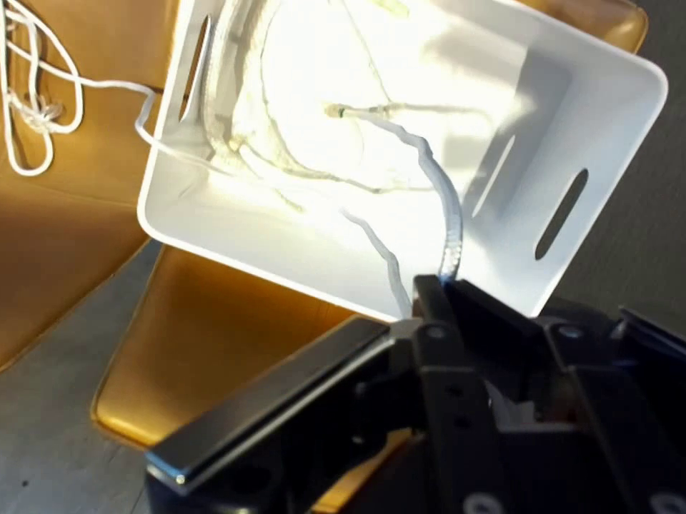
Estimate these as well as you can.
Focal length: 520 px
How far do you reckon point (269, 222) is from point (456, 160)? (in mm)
Approximately 225 millimetres.

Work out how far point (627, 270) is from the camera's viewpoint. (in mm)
Approximately 1415 millimetres.

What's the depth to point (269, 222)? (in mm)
Approximately 598 millimetres.

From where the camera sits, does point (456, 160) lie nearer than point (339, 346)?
No.

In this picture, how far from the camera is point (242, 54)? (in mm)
Approximately 546 millimetres.

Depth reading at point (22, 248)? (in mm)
Approximately 536 millimetres.

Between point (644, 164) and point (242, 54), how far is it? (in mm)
Approximately 1187 millimetres.

